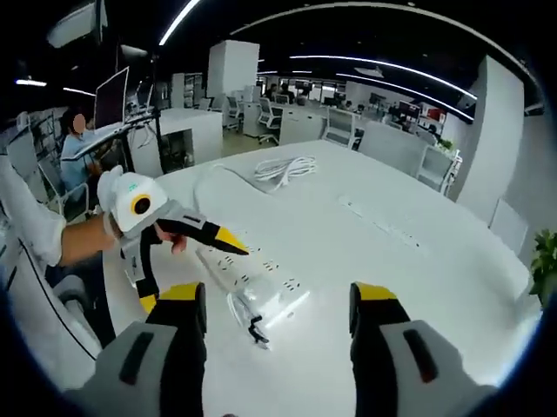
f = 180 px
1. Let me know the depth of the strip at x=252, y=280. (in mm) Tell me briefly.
Depth: 247 millimetres.
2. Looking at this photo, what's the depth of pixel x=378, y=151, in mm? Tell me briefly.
Looks like 1057 millimetres.
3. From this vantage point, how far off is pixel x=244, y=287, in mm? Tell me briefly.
Pixel x=244, y=287 sits about 239 millimetres away.
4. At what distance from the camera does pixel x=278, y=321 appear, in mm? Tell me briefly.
About 220 millimetres from the camera.
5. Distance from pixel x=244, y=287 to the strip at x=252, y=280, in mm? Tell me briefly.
~16 millimetres
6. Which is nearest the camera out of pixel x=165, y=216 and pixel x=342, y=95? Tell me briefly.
Pixel x=165, y=216, by the look of it.
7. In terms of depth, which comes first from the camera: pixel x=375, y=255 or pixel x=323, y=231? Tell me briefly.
Pixel x=375, y=255 is closest.
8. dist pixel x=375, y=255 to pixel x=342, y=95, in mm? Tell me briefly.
It's about 5107 millimetres.
